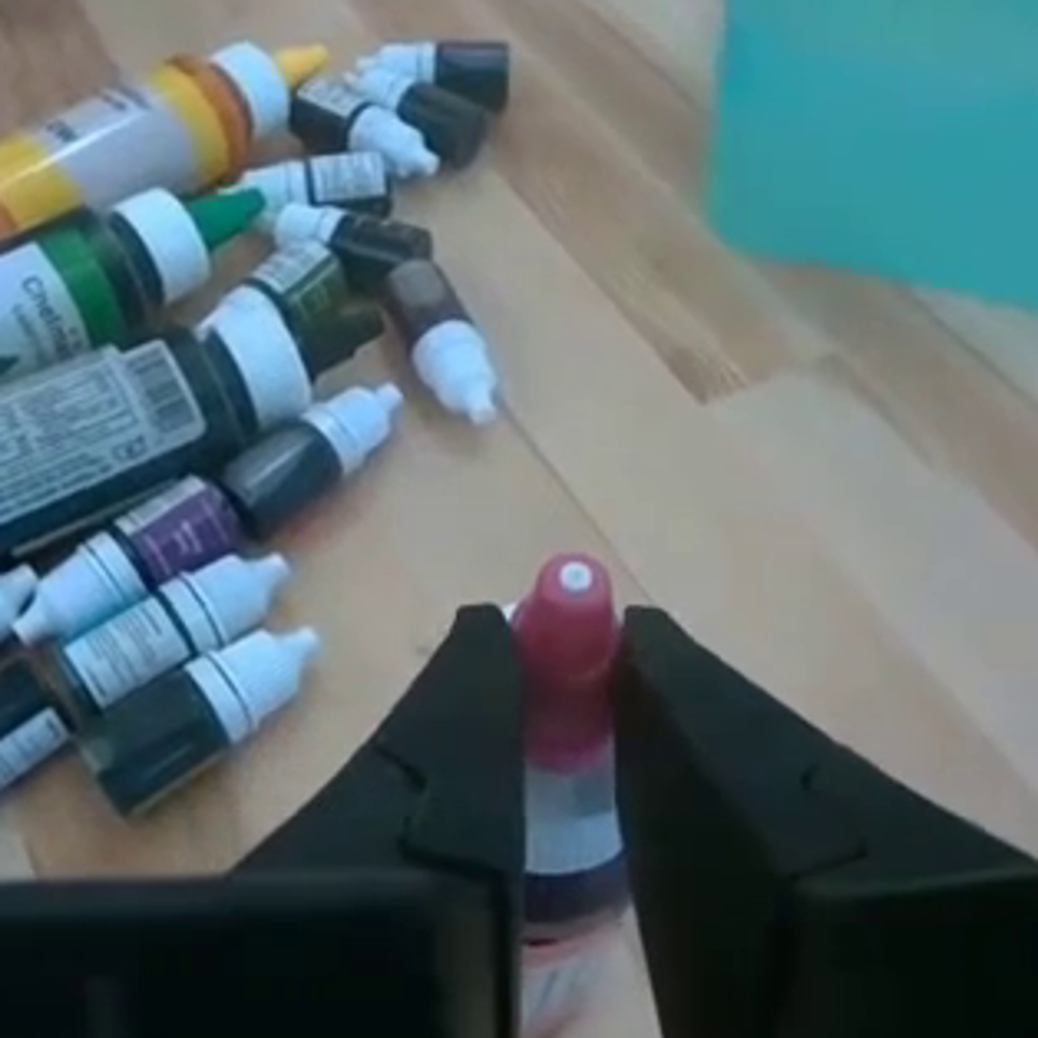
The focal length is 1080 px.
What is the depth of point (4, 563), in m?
0.220
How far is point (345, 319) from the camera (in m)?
0.260
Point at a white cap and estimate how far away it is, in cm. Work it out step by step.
Location: (451, 361)
Edges: (439, 324), (470, 418)
Apparent size = sqrt((470 - 439)^2 + (418 - 324)^2) = 99 px
Physical size ≈ 2.5 cm
Distance from the camera = focal length * physical size / apparent size = 1080 * 2.5 / 99 = 27.3 cm
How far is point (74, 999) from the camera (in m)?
0.036
